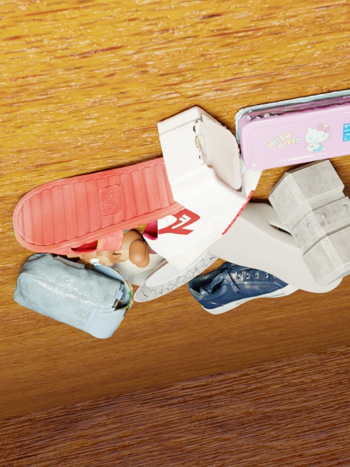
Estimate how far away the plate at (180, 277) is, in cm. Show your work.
Edge pixels: (134, 300), (211, 254)
Physical span parallel to the image plane ≈ 15.7 cm
Span in the image = √((211 − 134)² + (300 − 254)²) = 90 px
Focal length ≈ 590 px
Depth = focal length × physical span / span in the image = 590 × 15.7 / 90 = 102.9 cm
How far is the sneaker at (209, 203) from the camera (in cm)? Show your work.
Edge pixels: (236, 151), (162, 256)
Physical span parallel to the image plane ≈ 17.7 cm
Span in the image = √((236 − 162)² + (256 − 151)²) = 128 px
Depth = focal length × physical span / span in the image = 590 × 17.7 / 128 = 81.6 cm
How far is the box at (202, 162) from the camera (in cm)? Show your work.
Edge pixels: (191, 107), (214, 216)
Physical span parallel to the image plane ≈ 12.8 cm
Span in the image = √((214 − 191)² + (216 − 107)²) = 111 px
Depth = focal length × physical span / span in the image = 590 × 12.8 / 111 = 68.0 cm
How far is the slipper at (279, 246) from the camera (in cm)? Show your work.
Edge pixels: (240, 212), (328, 292)
Physical span parallel to the image plane ≈ 18.7 cm
Span in the image = √((328 − 240)² + (292 − 212)²) = 119 px
Depth = focal length × physical span / span in the image = 590 × 18.7 / 119 = 92.7 cm
